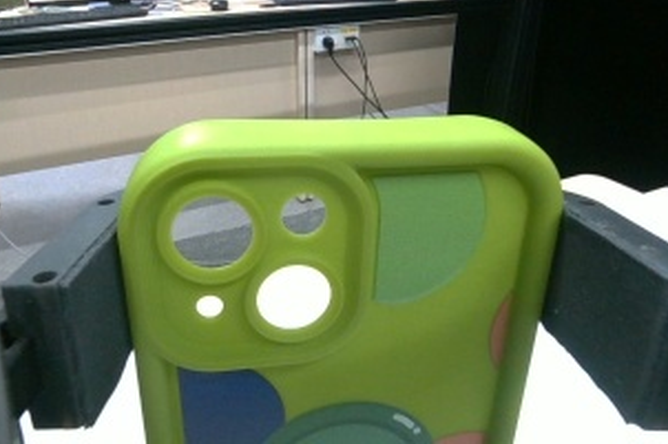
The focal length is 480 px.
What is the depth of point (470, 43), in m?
1.351
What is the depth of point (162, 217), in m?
0.077
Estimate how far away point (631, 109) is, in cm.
115.8
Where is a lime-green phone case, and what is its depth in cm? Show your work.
Location: (368, 350)
Edge pixels: (124, 280), (545, 280)
Size in the image = 545 - 124 = 421 px
True size ≈ 7.4 cm
Depth = focal length * true size / size in the image = 480 * 7.4 / 421 = 8.4 cm
